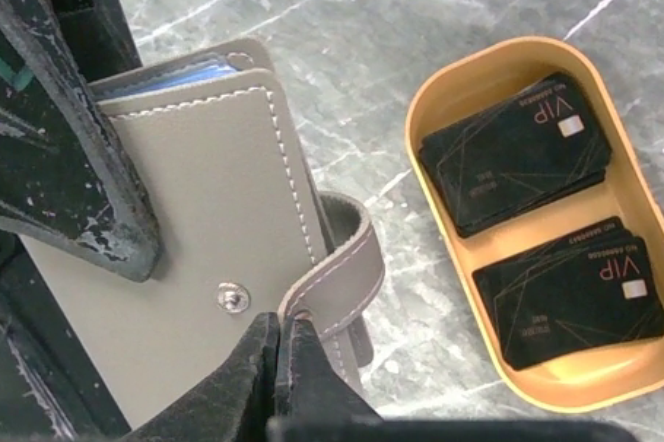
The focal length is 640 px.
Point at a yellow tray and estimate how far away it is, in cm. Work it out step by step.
Position in the image: (588, 380)
Endpoints: (476, 55), (627, 398)
Apparent size = √((627 − 476)² + (398 − 55)²) = 375 px
Physical size ≈ 19.2 cm
Distance = focal length × physical size ÷ apparent size = 640 × 19.2 ÷ 375 = 32.8 cm
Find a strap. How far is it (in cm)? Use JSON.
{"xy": [336, 289], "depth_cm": 15.1}
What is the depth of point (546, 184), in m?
0.339
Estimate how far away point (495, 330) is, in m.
0.357
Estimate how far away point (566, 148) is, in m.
0.337
